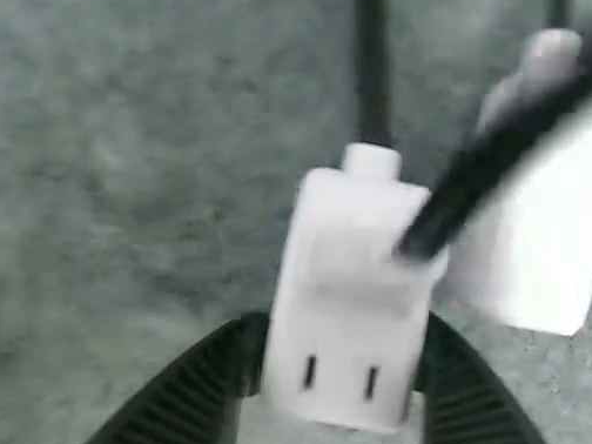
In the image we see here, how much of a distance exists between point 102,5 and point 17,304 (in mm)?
70

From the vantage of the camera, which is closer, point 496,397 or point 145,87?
point 496,397

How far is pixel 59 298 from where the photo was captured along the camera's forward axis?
0.417 ft

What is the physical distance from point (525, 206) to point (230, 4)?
74 millimetres

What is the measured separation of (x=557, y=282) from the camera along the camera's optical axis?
101 millimetres

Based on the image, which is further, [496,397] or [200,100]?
[200,100]

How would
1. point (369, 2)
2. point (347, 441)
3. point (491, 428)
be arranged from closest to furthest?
1. point (491, 428)
2. point (369, 2)
3. point (347, 441)

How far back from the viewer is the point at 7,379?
0.130 m

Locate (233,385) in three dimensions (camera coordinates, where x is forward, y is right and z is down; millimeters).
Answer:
(103, -12, 32)

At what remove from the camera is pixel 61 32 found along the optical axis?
0.377 feet

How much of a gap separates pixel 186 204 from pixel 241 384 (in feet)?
0.143

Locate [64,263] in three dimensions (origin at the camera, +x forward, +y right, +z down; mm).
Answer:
(125, -54, 10)

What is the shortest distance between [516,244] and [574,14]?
60 millimetres

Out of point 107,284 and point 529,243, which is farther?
point 107,284

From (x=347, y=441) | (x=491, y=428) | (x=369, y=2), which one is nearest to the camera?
(x=491, y=428)

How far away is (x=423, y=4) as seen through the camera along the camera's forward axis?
0.392 feet

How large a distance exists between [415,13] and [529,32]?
1.06 inches

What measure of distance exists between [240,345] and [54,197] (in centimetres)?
5.4

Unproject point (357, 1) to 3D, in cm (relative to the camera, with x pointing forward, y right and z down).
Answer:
(11.8, 1.4, -4.8)

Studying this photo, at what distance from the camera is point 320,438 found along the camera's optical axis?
0.140 metres

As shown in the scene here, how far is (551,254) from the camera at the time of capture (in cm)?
10.0

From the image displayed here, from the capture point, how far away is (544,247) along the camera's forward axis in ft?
0.329

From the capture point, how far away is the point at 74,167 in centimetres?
12.1
